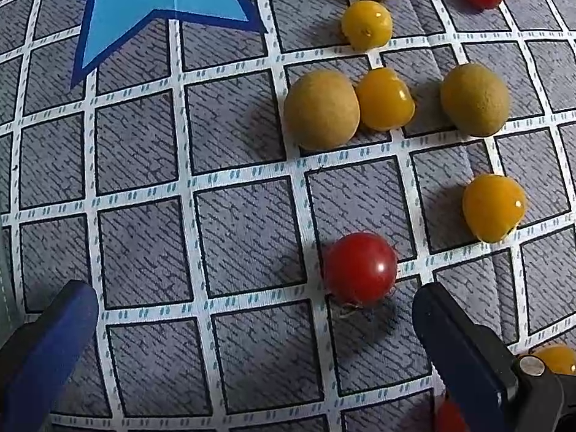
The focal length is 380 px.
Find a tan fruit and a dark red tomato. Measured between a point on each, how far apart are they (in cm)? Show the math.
Tan fruit: at (322, 111), depth ≈ 11.4 cm
Dark red tomato: at (359, 263), depth ≈ 10.5 cm
Offset across the image ≈ 4.6 cm
Depth offset = 11.4 − 10.5 = 0.9 cm
Total distance = √(offset across the image² + depth offset²) = √(4.6² + 0.9²) = 4.7 cm
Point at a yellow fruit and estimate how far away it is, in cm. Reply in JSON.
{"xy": [492, 202], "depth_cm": 10.7}
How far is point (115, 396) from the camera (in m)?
0.117
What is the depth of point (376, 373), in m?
0.113
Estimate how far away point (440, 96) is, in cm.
13.4
